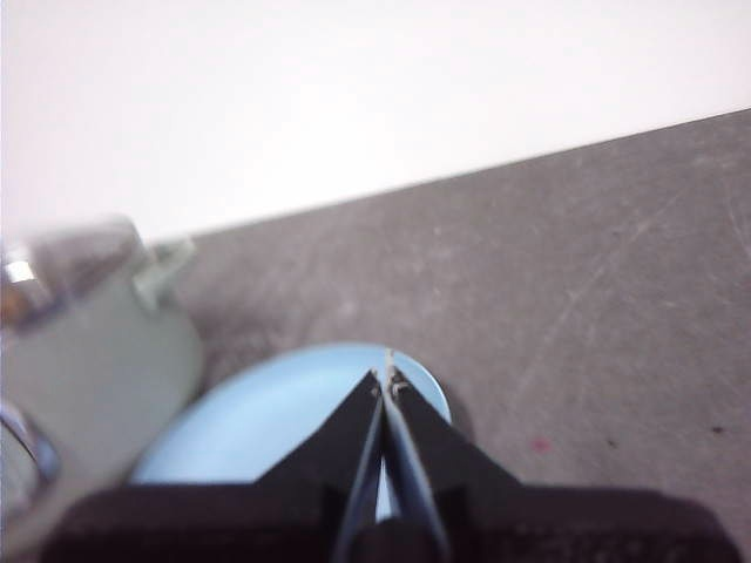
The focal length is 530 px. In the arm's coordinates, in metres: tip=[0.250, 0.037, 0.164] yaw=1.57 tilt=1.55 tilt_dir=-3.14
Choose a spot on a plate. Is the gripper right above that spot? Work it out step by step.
Plate: pixel (259, 424)
Going straight down, the gripper lands: below the image
Gap right in the image ≈ -0.126 m
Gap up in the image ≈ 0.196 m
Image right, in the arm's axes = (cos(yaw), sin(yaw)) = (cos(1.57), sin(1.57)) = (0.001, 1.000)
Image up, in the arm's axes = (-sin(yaw), cos(yaw)) = (-1.000, 0.001)
Move = gap right * image right + gap up * image up = -0.126 * (0.001, 1.000) + 0.196 * (-1.000, 0.001) = (-0.196, -0.126) m
New position = tip + move = (0.250, 0.037) + (-0.196, -0.126) = (0.054, -0.089) m
Length of the move = sqrt((-0.196)^2 + (-0.126)^2) = 0.233 m
Lined up (within 0.02 m)? 0.233 >= 0.02, so no
